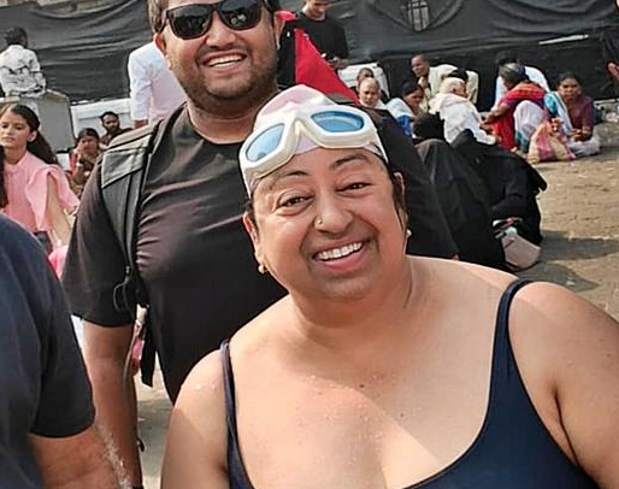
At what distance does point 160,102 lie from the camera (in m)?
6.72

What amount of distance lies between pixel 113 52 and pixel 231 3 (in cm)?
1128

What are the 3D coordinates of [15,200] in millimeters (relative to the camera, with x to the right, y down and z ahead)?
(-1646, -246, 6115)

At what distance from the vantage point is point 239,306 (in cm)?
254

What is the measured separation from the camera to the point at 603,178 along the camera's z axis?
10.1 metres

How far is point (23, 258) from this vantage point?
2.10 m

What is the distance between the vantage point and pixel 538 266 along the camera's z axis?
7435mm

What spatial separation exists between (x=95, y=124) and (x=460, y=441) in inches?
433

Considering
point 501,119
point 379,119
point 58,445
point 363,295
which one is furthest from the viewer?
point 501,119

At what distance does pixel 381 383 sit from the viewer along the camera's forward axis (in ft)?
5.91

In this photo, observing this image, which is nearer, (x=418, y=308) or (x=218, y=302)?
(x=418, y=308)

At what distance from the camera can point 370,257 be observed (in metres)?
1.82

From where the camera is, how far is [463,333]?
1.80 meters

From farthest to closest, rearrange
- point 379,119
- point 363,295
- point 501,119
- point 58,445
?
point 501,119, point 379,119, point 58,445, point 363,295

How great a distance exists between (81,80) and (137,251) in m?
11.7

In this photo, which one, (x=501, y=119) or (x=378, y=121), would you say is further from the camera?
(x=501, y=119)

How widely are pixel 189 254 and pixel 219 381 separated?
666mm

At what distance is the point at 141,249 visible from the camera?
8.60 feet

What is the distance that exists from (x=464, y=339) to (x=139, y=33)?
39.4 ft

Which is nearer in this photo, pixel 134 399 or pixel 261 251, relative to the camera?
pixel 261 251

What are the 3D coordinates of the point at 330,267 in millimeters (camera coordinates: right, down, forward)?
(35, 39, 1817)

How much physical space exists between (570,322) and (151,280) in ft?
3.84

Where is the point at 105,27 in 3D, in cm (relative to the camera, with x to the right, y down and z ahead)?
(-250, -266, 1341)
